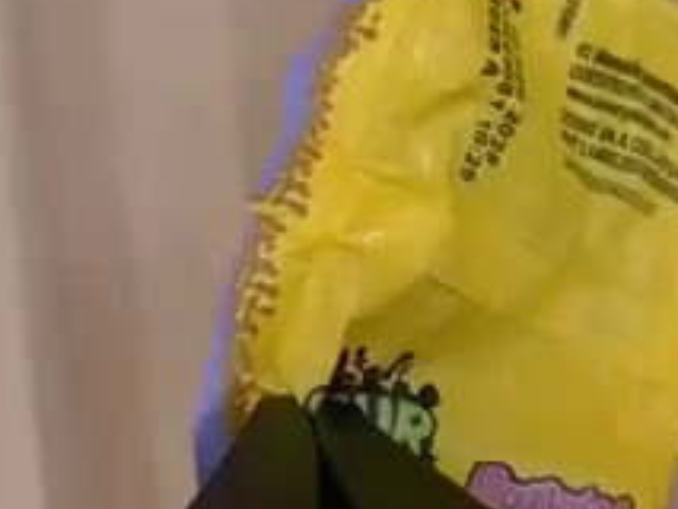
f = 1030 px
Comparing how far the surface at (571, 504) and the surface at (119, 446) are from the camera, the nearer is the surface at (571, 504).
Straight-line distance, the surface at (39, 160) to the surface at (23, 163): 0.003 meters.
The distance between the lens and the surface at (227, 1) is 0.201 meters.
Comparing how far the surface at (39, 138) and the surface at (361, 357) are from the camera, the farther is the surface at (39, 138).
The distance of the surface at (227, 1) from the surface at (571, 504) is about 0.121 meters.
